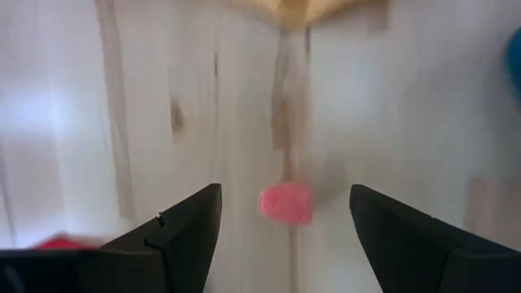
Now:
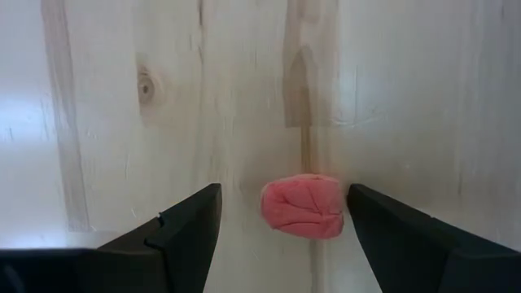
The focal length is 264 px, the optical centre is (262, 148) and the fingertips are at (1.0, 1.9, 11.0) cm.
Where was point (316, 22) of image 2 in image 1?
[295, 79]
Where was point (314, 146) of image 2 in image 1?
[293, 163]
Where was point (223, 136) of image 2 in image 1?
[230, 155]
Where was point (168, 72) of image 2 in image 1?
[192, 108]
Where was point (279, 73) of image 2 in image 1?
[269, 113]
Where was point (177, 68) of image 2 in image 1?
[198, 105]
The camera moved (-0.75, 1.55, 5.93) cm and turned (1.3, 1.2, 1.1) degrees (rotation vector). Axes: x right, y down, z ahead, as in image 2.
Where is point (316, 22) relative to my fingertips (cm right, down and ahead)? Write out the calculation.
Same point in image 1: (295, 79)
Lens distortion: small
Corrected for the turn = (295, 79) rotated by (-1.3, -1.2, -1.1) degrees = (288, 85)
Shift in y = 85 - 22 = 63 px
Pixels from centre = 85 - 148 = -63 px
Depth = (focal length * move down - pixels from centre * move ahead) / shift = (264 * 1.55 - (-63) * 5.93) / 63 = (409.2 - (-373.59)) / 63 = 782.79 / 63 = 12.4 cm
Right of the camera = (x - centre x) * depth / focal length = (316 - 262) * 12.4 / 264 = 2.5 cm
Down from the camera = (y - centre y) * depth / focal length = (22 - 148) * 12.4 / 264 = -5.9 cm
From the fingertips = (right, down, depth) - fingertips = (2.5, -5.9, 12.4) - (1.0, 1.9, 11.0) = (1.5, -7.8, 1.4) cm
Between the fingers? no
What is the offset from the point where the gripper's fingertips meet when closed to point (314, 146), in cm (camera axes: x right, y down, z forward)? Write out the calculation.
Same point in image 1: (293, 163)
Lens distortion: small
Corrected for the turn = (293, 163) rotated by (-1.3, -1.2, -1.1) degrees = (288, 168)
Shift in x = 288 - 314 = -26 px
Pixels from centre = 288 - 262 = 26 px
Depth = (focal length * move right - pixels from centre * move ahead) / shift = (264 * (-0.75) - 26 * 5.93) / (-26) = (-198 - 154.18) / (-26) = -352.18 / (-26) = 13.5 cm
Right of the camera = (x - centre x) * depth / focal length = (314 - 262) * 13.5 / 264 = 2.7 cm
Down from the camera = (y - centre y) * depth / focal length = (146 - 148) * 13.5 / 264 = -0.1 cm
From the fingertips = (right, down, depth) - fingertips = (2.7, -0.1, 13.5) - (1.0, 1.9, 11.0) = (1.7, -2.0, 2.5) cm
Between the fingers? no
